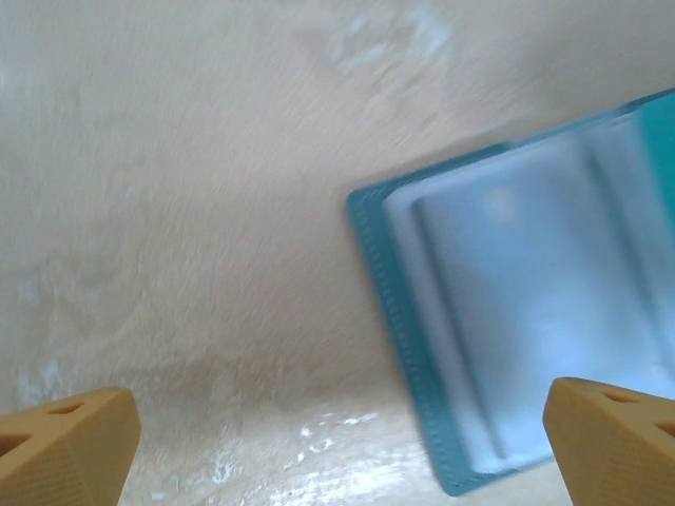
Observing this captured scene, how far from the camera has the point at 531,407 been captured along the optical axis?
12.7 cm

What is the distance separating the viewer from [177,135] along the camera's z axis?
0.137 m

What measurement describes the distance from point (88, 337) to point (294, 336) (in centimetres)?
6.7

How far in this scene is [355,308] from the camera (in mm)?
137

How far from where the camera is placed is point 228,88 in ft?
0.453

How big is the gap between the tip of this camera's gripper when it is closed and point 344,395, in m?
0.044

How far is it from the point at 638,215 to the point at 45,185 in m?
0.195

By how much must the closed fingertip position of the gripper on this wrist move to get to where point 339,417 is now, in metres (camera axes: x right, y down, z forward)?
(0.001, 0.021, 0.042)

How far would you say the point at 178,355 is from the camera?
13.3 cm

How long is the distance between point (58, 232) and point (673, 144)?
202 mm

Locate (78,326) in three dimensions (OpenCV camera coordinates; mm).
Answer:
(-83, 25, 132)

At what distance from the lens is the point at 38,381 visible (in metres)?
0.131

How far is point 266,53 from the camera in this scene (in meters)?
0.139

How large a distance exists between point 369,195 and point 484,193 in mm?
36

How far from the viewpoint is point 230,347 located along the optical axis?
13.4 cm

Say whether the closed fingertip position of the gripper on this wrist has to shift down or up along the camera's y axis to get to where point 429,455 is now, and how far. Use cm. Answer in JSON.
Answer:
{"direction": "down", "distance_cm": 3.4}

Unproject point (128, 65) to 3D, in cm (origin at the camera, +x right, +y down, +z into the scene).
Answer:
(-6.9, -6.2, 13.7)

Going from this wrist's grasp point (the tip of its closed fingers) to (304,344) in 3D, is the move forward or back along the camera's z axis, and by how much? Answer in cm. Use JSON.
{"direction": "forward", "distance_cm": 4.2}

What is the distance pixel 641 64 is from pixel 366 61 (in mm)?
100

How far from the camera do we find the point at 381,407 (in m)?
0.136

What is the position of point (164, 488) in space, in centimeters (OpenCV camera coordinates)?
(-5.5, 7.7, 13.1)

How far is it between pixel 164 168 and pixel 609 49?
0.162m
